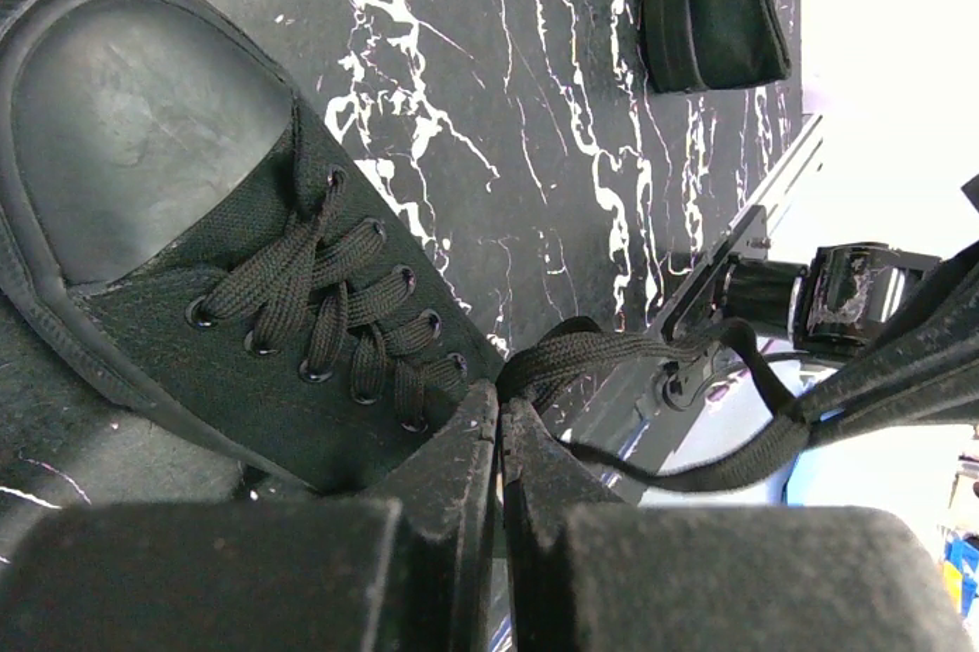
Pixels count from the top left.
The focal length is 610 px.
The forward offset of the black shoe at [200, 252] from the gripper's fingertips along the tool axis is 0.019 metres.
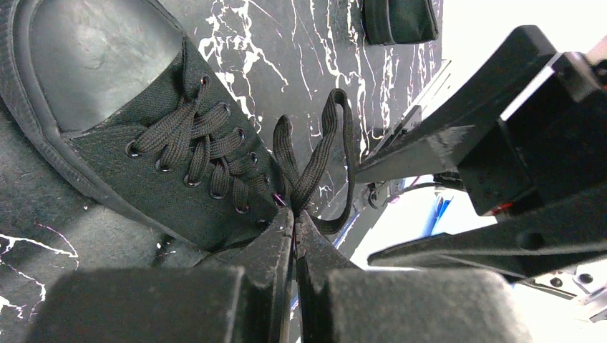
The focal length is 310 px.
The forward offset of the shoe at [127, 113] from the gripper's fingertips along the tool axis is 0.022 metres.
